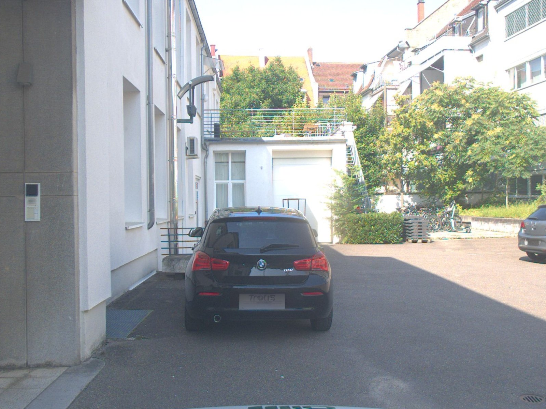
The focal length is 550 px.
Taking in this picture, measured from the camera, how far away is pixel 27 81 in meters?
4.85

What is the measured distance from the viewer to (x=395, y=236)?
20.2m

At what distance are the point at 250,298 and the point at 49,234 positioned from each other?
216cm

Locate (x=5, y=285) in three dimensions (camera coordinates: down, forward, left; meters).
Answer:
(0.69, 4.90, 2.40)

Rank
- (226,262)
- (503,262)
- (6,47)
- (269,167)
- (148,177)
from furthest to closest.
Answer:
(269,167), (503,262), (148,177), (226,262), (6,47)

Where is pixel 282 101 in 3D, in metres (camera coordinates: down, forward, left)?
(-9.49, 52.90, -0.90)

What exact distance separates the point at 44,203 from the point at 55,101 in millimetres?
895

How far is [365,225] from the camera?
20.3m

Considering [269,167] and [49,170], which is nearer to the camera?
[49,170]

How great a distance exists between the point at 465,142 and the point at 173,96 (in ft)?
71.0

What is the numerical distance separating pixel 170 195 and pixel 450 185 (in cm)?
2073

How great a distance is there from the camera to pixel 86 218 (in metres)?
5.16

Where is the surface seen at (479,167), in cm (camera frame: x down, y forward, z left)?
(-181, 2824, -1050)

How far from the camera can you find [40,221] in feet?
16.3

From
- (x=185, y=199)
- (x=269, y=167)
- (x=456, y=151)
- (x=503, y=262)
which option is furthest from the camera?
(x=456, y=151)

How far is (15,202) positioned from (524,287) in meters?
8.46

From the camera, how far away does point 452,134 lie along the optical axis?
94.4 ft

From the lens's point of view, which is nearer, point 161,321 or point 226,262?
point 226,262

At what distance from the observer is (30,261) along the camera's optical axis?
4.97m

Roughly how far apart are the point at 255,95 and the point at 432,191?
2408 centimetres

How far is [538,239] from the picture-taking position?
13.5 metres

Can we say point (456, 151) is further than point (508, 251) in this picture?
Yes

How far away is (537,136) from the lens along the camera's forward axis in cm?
2634
